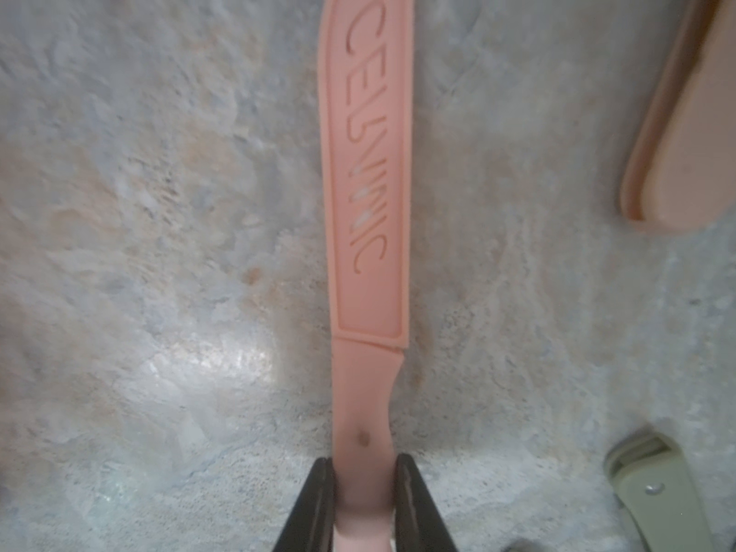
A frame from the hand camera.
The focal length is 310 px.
Let me know the depth of the long pink knife at pixel column 366, row 192. (in cm) Answer: 7.1 cm.
Point column 47, row 347 is how far from the camera? (in cm) Answer: 8.7 cm.
What's the length of the vector from point column 433, row 377 to the long pink knife at pixel column 366, row 192? (in cm) Answer: 5.5 cm.
What's the as-the-crow-flies distance from point column 449, row 320 to point column 51, row 291? (in cm) Answer: 11.0 cm.
From this vantage point, how far off is point column 286, row 434? (in cm) Answer: 9.8 cm.
Quick one: depth of point column 51, row 291? (in cm) Answer: 8.3 cm.
Could you estimate how far point column 5, row 503 is from the camera? (in cm) Answer: 10.3 cm.
Give the depth of point column 433, row 377 relative to the camera. (in cm) Answer: 9.3 cm.
